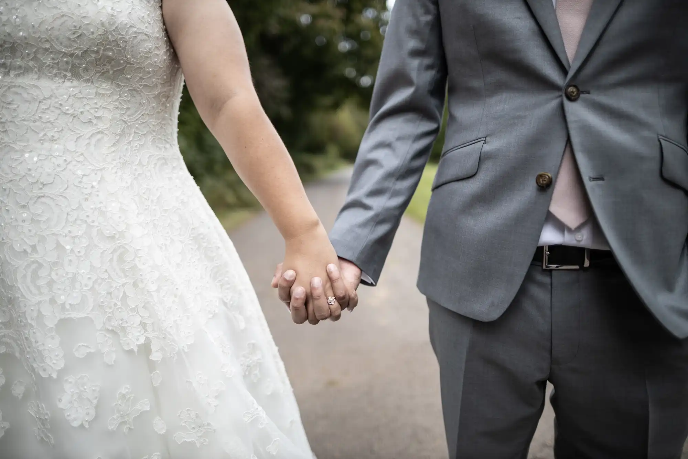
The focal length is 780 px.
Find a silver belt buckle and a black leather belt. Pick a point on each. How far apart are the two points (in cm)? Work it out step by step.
Silver belt buckle: pixel (562, 266), depth ≈ 115.4 cm
Black leather belt: pixel (569, 257), depth ≈ 115.3 cm
Difference in the image plane ≈ 1.7 cm
Depth difference = 115.4 − 115.3 = 0.1 cm
Distance = √(difference in the image plane² + depth difference²) = √(1.7² + 0.1²) = 1.7 cm
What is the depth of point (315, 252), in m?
1.191
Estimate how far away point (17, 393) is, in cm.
110.3
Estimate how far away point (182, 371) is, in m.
1.142
